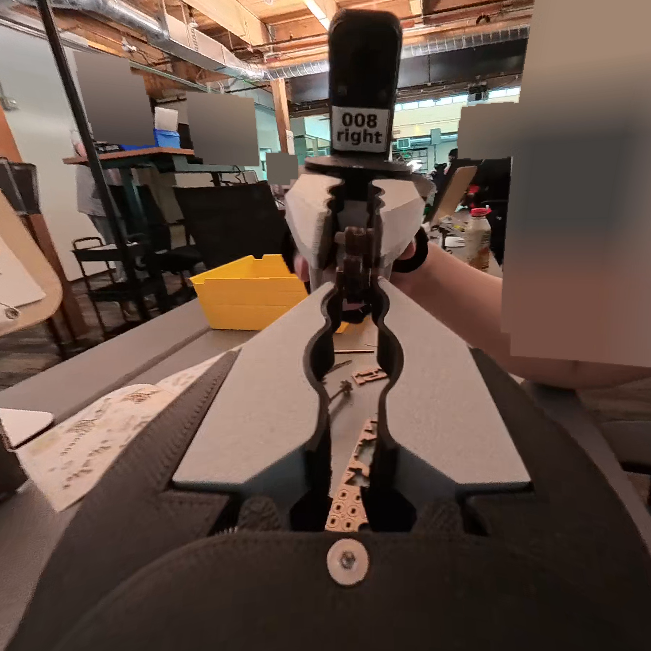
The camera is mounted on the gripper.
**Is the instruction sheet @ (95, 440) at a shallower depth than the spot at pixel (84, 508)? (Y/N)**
N

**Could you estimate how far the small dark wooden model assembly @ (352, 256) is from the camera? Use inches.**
The small dark wooden model assembly @ (352, 256) sits about 5.0 in away.

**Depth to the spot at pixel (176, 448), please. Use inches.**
About 2.9 in from the camera.

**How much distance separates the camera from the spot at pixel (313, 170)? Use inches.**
Looks like 8.8 in.

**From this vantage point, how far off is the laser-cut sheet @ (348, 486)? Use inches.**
11.7 in.

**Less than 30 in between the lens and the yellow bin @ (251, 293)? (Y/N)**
Y

